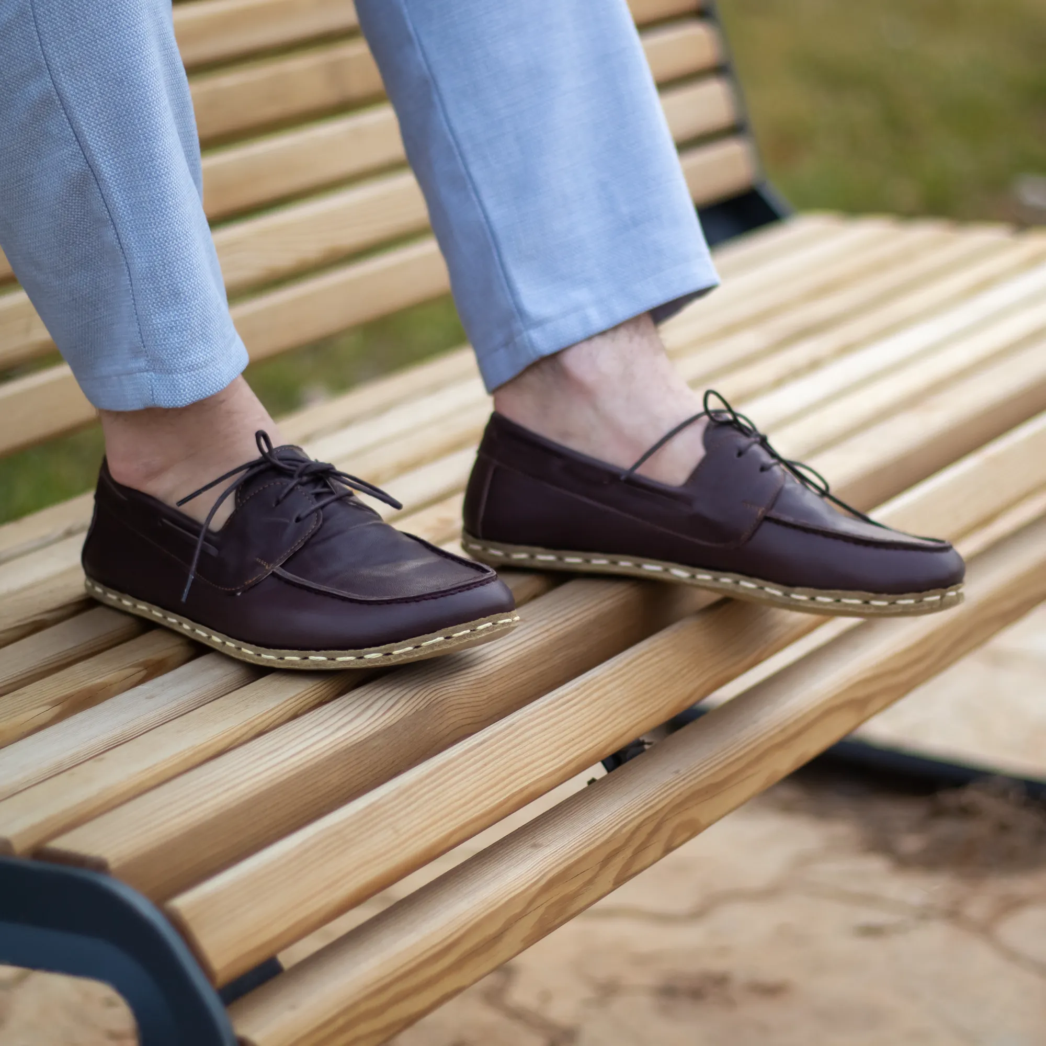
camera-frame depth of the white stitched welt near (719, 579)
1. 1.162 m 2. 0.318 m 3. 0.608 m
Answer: 1
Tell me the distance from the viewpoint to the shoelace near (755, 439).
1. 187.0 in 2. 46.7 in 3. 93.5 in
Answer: 2
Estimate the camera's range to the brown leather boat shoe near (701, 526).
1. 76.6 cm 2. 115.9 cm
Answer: 2
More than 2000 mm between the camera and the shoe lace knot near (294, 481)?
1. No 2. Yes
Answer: 1
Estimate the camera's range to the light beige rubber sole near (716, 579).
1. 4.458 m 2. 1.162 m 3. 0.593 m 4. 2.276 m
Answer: 2
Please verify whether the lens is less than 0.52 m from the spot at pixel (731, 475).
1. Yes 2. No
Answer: 2
